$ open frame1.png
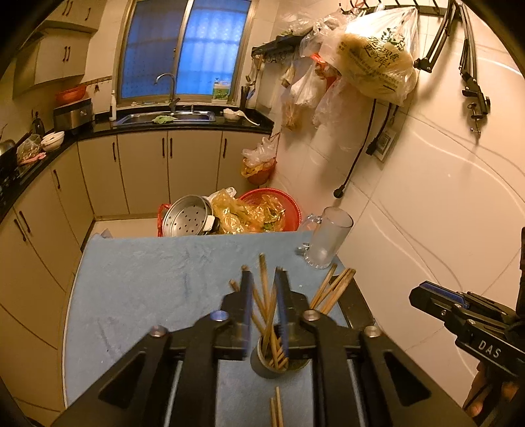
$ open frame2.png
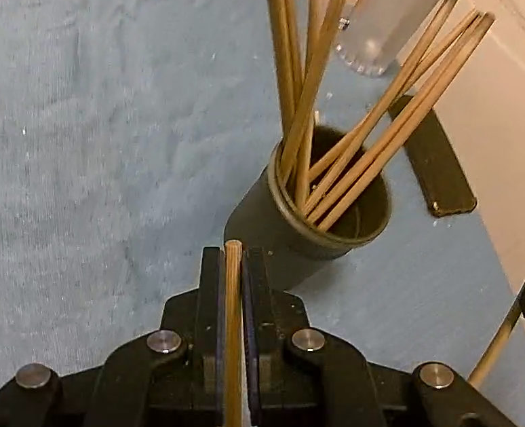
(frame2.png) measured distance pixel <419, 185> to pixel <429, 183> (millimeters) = 11
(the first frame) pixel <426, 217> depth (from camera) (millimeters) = 384
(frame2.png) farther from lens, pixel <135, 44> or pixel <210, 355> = pixel <135, 44>
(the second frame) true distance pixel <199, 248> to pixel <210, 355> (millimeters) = 217
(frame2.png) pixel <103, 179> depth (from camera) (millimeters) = 290
